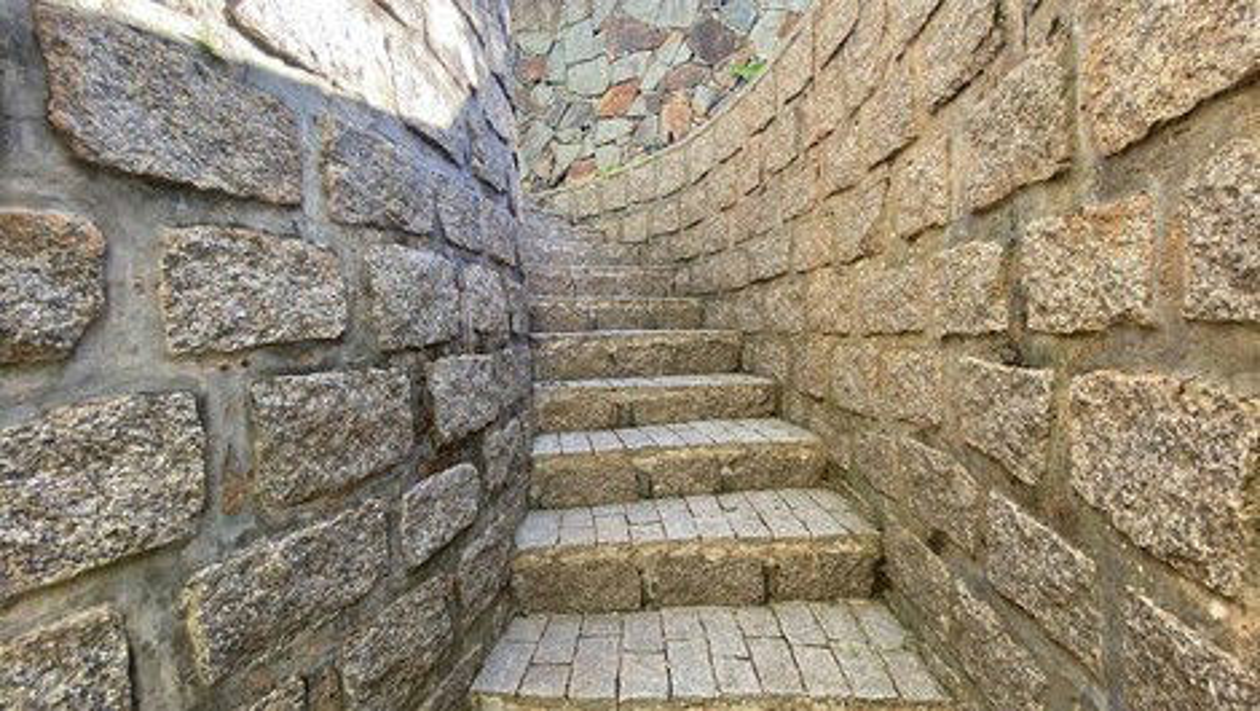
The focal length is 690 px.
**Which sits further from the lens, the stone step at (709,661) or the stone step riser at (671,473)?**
stone step riser

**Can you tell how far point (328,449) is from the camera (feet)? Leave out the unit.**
4.3

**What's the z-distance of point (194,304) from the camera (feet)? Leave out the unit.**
3.6

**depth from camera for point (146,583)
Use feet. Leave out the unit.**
3.5

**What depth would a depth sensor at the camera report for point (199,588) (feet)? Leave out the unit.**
3.6

